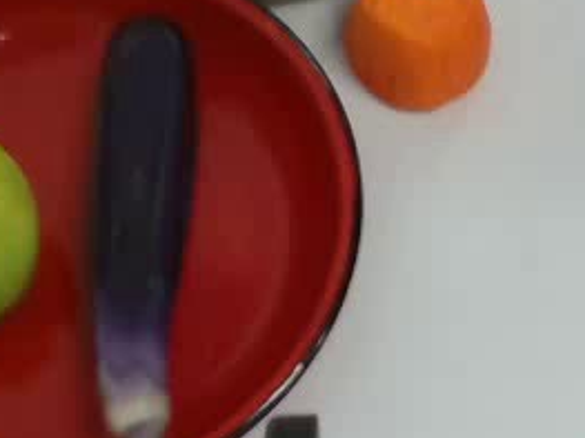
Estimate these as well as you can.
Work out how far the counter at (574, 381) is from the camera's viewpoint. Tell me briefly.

Depth: 0.530m.

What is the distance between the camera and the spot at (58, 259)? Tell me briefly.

Estimated at 0.560m.

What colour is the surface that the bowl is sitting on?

The surface is a pale greyish white.

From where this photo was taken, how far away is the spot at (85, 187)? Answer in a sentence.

The spot at (85, 187) sits about 0.573m away.

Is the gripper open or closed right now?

Too little of the gripper is visible to tell whether it's open or closed.

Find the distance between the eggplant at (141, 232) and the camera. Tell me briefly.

About 0.526m from the camera.

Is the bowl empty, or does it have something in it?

It has things in it

